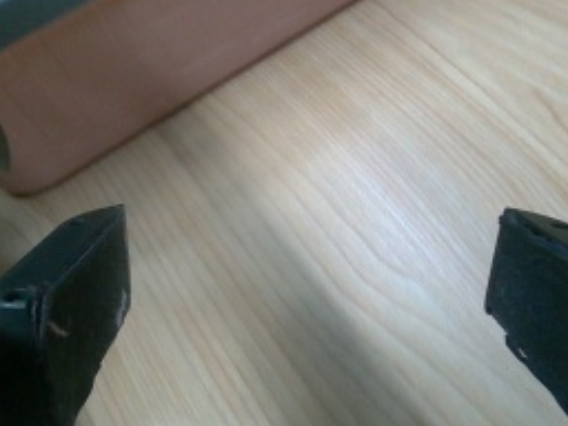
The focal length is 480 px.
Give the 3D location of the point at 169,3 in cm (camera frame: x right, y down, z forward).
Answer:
(-4.6, -8.5, 19.2)

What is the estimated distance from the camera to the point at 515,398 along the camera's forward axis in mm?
146

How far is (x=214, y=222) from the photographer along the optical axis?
0.199 meters

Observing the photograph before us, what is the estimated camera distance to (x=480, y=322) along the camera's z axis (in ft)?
0.523

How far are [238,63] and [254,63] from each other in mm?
12

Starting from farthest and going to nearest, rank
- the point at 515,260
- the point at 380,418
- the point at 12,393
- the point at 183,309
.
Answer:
the point at 183,309 > the point at 380,418 > the point at 515,260 > the point at 12,393

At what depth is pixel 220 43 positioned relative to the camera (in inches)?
8.76

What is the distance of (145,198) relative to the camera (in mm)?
213

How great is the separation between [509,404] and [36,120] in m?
0.200

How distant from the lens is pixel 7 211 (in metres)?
0.224

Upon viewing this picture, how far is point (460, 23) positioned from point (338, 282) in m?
0.145

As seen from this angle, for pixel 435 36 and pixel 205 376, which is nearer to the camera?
pixel 205 376

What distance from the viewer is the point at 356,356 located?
16.1cm

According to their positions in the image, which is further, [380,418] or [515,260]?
[380,418]

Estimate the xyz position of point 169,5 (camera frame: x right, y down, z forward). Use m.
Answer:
(-0.046, -0.084, 0.193)

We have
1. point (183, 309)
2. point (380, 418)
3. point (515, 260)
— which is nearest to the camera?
point (515, 260)

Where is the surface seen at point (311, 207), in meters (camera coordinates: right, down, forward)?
(0.011, -0.002, 0.195)

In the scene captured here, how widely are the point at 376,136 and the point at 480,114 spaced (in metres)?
0.043

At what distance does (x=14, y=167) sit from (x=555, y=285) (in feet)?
0.674

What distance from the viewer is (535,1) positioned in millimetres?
233

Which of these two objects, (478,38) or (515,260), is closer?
(515,260)

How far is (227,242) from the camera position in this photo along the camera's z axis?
0.633 ft

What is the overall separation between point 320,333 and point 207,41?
0.138m
